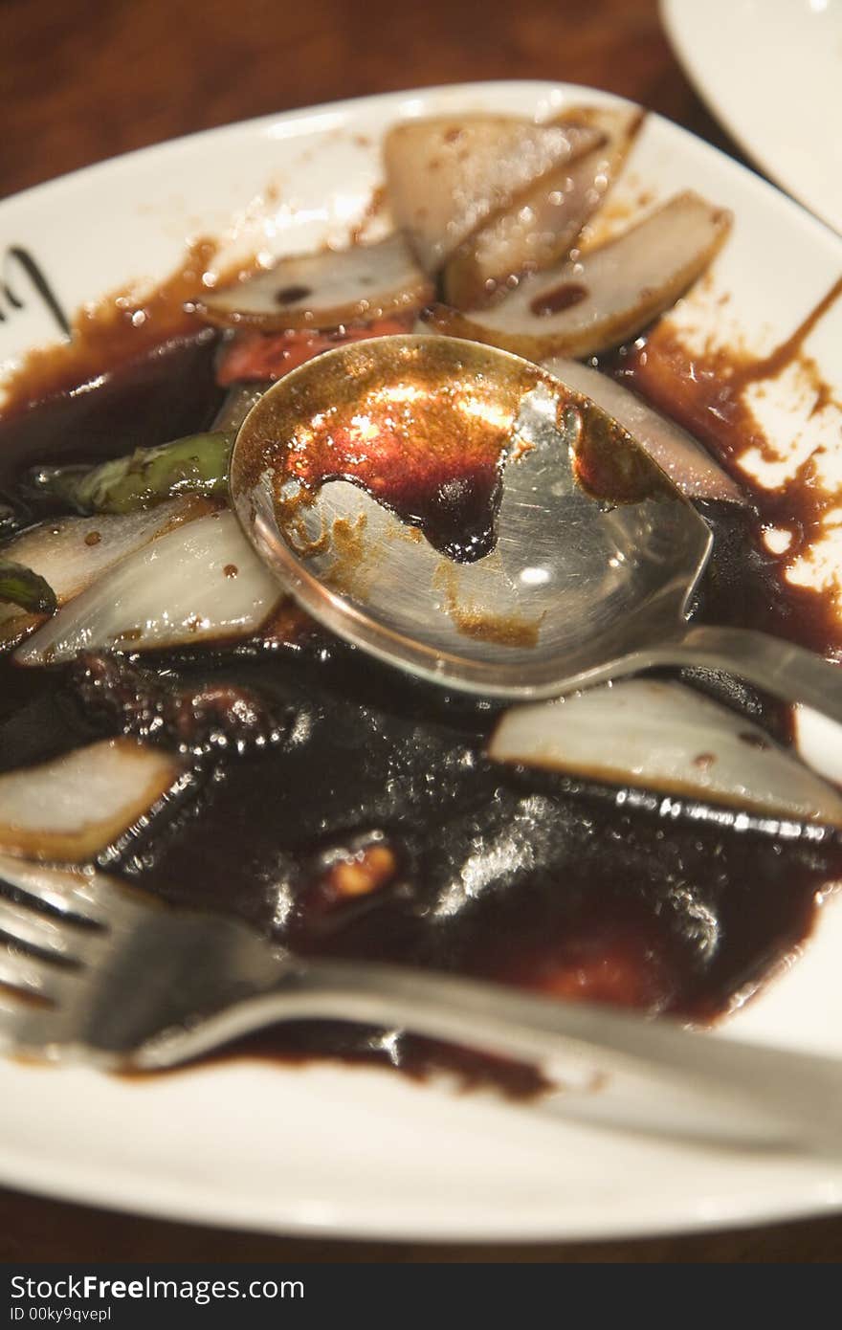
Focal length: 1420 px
the sliced onion at (602, 287) end-to-end length (inches): 1.7
depth at the sliced onion at (602, 287) (inches): 8.1
